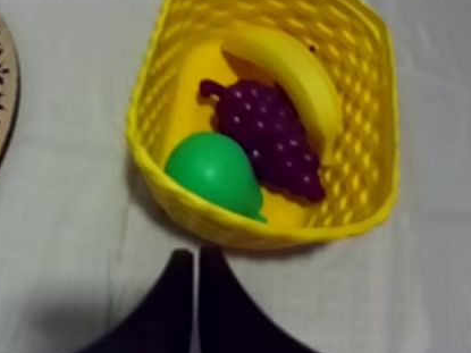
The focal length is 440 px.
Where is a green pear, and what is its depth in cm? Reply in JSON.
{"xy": [212, 170], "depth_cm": 28.8}
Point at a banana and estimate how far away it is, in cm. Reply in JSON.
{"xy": [291, 73], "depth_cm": 32.1}
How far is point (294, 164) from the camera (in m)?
0.32
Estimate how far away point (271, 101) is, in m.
0.32
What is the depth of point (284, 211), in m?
0.34
